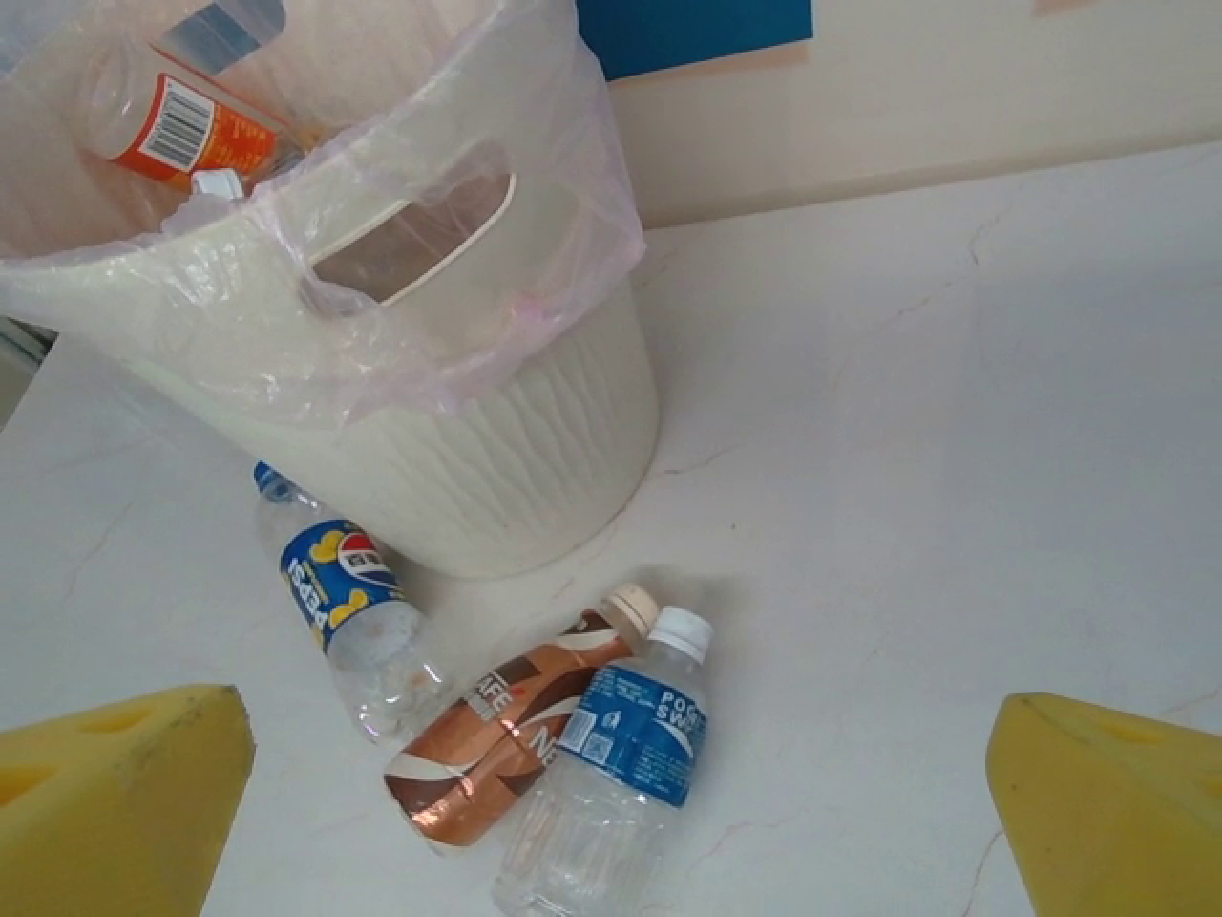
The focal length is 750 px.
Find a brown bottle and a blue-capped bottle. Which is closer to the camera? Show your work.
Brown bottle: at (464, 772), depth ≈ 35.8 cm
Blue-capped bottle: at (346, 591), depth ≈ 43.2 cm
Comparison: 35.8 < 43.2
Closer to the camera: brown bottle
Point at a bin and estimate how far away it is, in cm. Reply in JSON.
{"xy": [451, 386], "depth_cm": 27.7}
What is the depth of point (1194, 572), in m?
0.371
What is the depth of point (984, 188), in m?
0.536
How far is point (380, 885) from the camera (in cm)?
39.8
